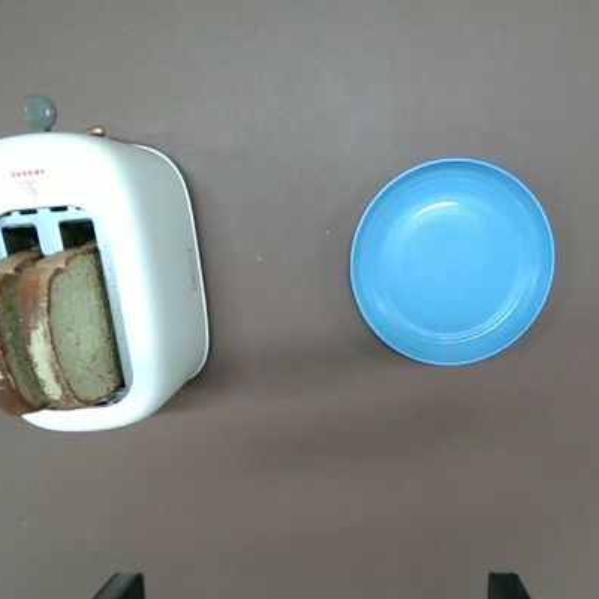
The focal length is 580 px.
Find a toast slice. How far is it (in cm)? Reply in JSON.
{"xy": [66, 313], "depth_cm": 39.0}
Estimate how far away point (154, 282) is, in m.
0.444
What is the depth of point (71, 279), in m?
0.394
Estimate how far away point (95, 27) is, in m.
0.524
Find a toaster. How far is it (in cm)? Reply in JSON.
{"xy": [53, 190], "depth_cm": 40.6}
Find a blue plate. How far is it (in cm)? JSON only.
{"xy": [451, 255], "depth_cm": 57.7}
